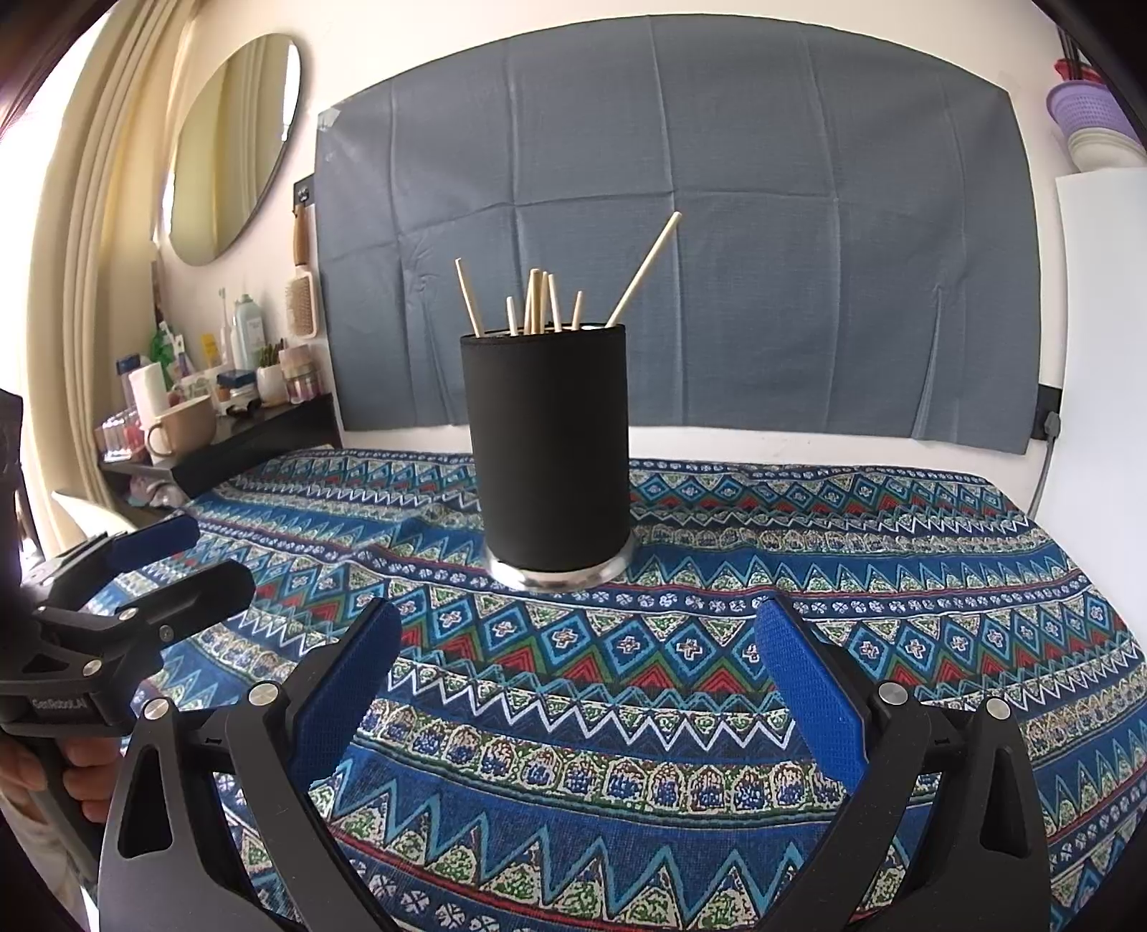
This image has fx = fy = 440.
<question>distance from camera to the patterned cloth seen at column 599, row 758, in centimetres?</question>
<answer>17 cm</answer>
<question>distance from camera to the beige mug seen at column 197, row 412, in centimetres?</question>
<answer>44 cm</answer>
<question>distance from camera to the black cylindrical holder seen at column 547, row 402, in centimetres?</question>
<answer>25 cm</answer>
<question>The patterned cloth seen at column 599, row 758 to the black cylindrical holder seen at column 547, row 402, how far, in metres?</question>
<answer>0.19 m</answer>
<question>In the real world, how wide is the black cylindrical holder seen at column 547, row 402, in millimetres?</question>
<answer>100 mm</answer>
